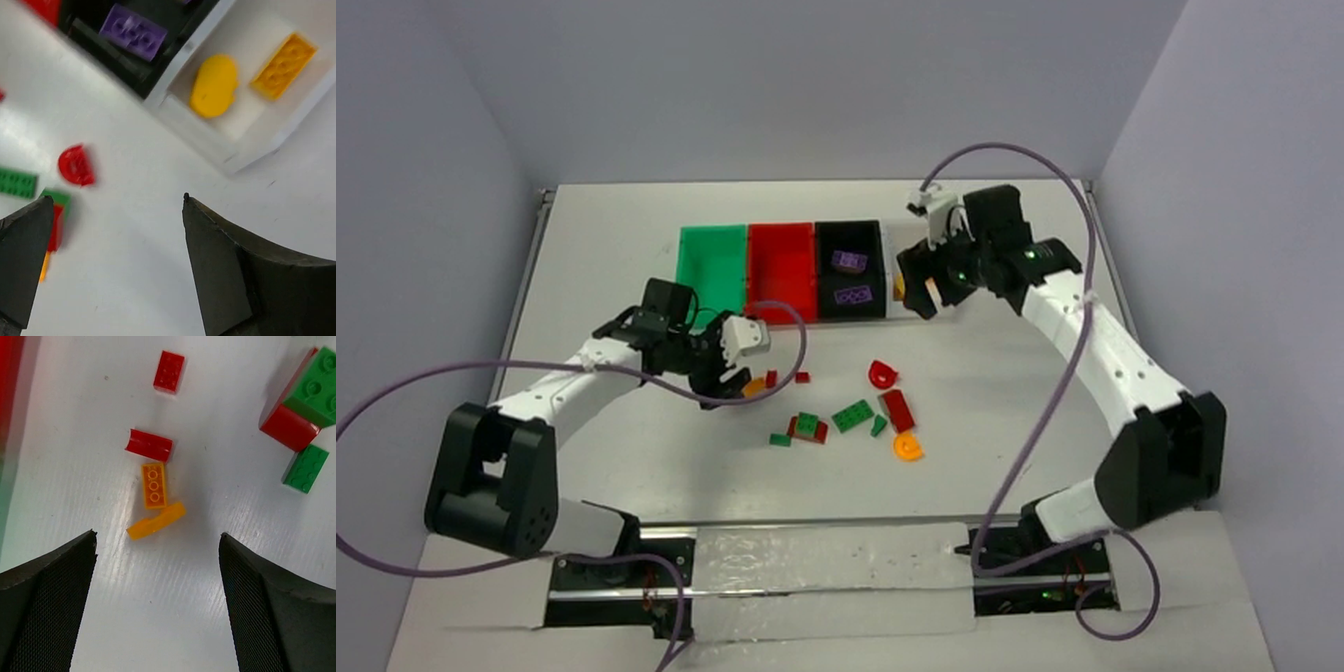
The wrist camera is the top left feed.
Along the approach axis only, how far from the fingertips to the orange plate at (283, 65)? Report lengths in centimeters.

Estimated 18.9 cm.

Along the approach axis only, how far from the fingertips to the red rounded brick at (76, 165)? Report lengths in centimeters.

Estimated 12.6 cm.

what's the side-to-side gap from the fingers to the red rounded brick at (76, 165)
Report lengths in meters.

Best guess: 0.054 m to the left.

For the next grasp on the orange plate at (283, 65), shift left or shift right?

I'm going with right.

